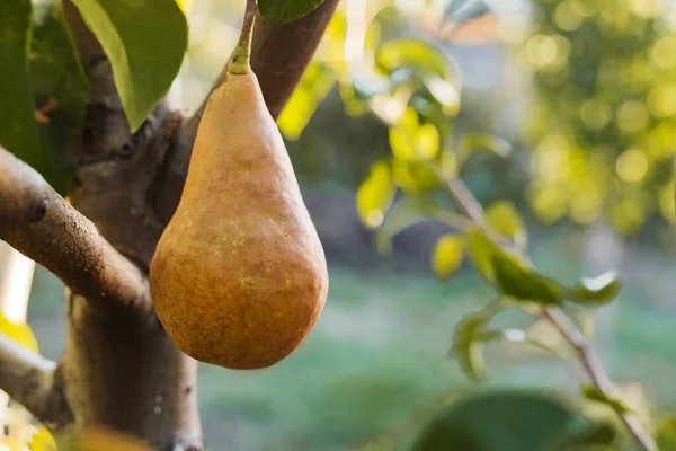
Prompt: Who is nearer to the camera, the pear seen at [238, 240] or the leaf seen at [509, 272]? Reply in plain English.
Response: The pear sits closer.

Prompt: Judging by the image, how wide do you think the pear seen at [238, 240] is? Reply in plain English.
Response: Something like 58 millimetres.

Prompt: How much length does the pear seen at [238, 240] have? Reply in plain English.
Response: 123 millimetres or so.

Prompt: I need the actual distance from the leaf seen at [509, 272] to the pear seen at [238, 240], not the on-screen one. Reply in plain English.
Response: They're about 231 millimetres apart.

